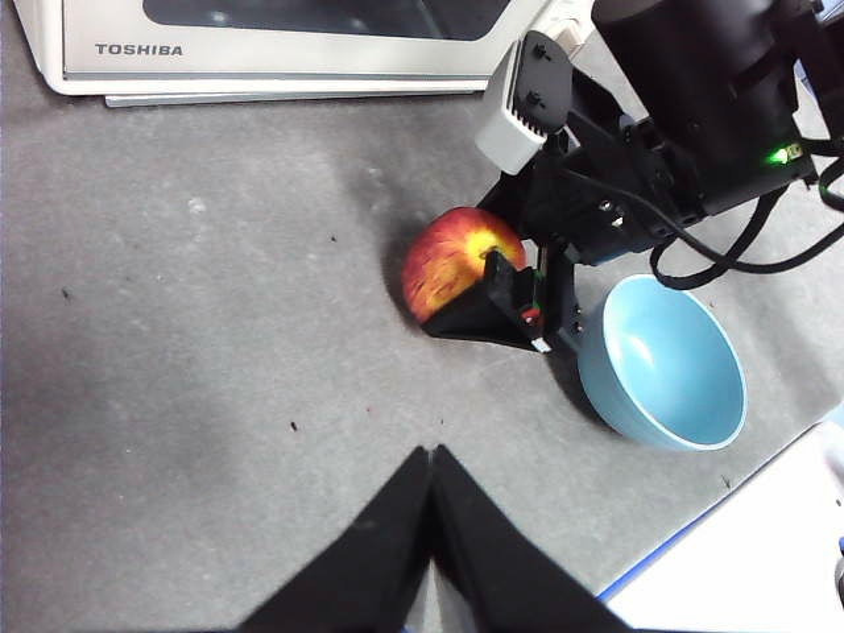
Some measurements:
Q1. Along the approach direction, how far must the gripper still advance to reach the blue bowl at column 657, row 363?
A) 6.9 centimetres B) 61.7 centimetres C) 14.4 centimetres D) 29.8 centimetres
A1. D) 29.8 centimetres

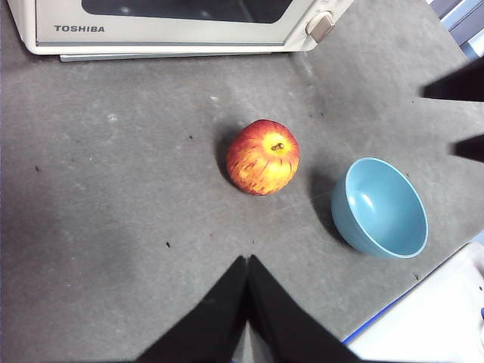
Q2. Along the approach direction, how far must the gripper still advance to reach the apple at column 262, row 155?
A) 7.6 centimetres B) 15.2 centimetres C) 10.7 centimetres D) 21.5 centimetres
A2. D) 21.5 centimetres

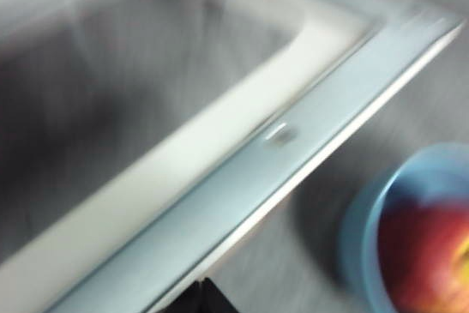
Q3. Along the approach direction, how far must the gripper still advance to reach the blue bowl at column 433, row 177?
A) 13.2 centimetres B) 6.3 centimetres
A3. A) 13.2 centimetres

